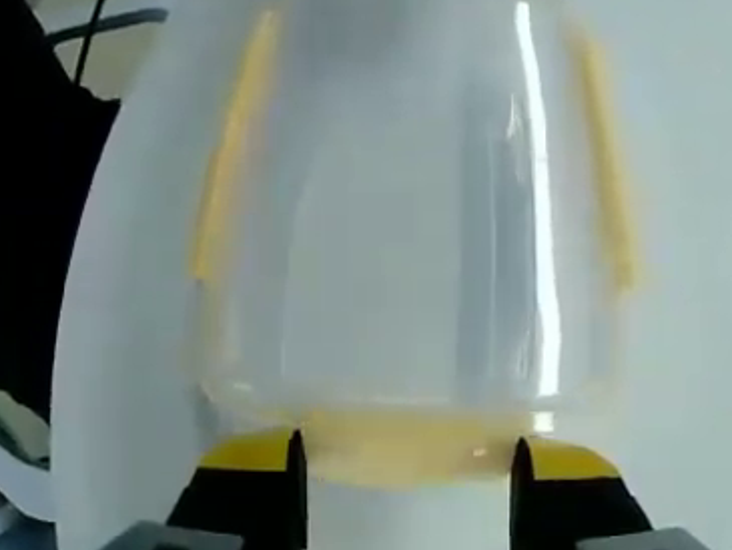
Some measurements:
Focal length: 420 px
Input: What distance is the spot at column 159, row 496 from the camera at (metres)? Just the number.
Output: 0.184
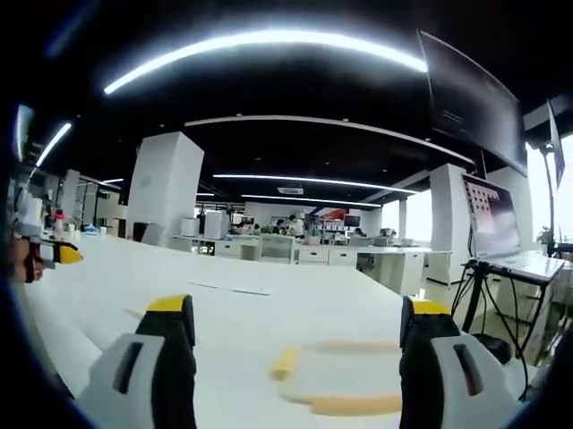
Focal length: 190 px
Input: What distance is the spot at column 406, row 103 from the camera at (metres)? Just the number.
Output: 2.032
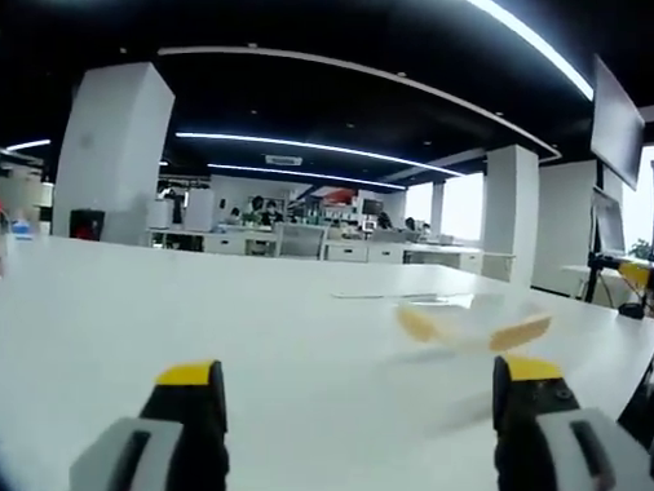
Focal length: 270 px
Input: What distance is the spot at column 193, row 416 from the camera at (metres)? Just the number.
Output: 0.066
